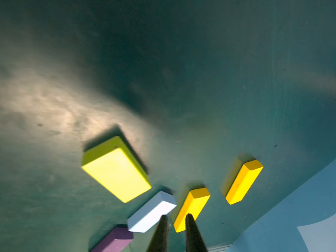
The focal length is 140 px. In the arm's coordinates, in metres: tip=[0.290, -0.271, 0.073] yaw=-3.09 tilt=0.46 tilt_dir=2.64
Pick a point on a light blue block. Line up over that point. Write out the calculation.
Light blue block: at (152, 212)
Where the gripper would land: (153, 151)
Gap right in the image ~ -0.015 m
Gap up in the image ~ -0.080 m
Image right, in the arm's axes = (cos(yaw), sin(yaw)) = (cos(-3.09), sin(-3.09)) = (-0.999, -0.052)
Image up, in the arm's axes = (-sin(yaw), cos(yaw)) = (0.052, -0.999)
Move = gap right * image right + gap up * image up = -0.015 * (-0.999, -0.052) + (-0.080) * (0.052, -0.999) = (0.011, 0.081) m
Goal = tip + move = (0.290, -0.271) + (0.011, 0.081) = (0.301, -0.190) m
Distance to move = sqrt(0.011**2 + 0.081**2) = 0.082 m
Lined up before moving (within 0.02 m)? 0.082 >= 0.02, so no
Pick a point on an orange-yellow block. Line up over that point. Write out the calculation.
Orange-yellow block: at (192, 208)
Where the gripper would land: (153, 151)
Gap right in the image ~ 0.040 m
Gap up in the image ~ -0.114 m
Image right, in the arm's axes = (cos(yaw), sin(yaw)) = (cos(-3.09), sin(-3.09)) = (-0.999, -0.052)
Image up, in the arm's axes = (-sin(yaw), cos(yaw)) = (0.052, -0.999)
Move = gap right * image right + gap up * image up = 0.040 * (-0.999, -0.052) + (-0.114) * (0.052, -0.999) = (-0.046, 0.112) m
Goal = tip + move = (0.290, -0.271) + (-0.046, 0.112) = (0.244, -0.159) m
Distance to move = sqrt((-0.046)**2 + 0.112**2) = 0.121 m
Lined up before moving (within 0.02 m)? 0.121 >= 0.02, so no
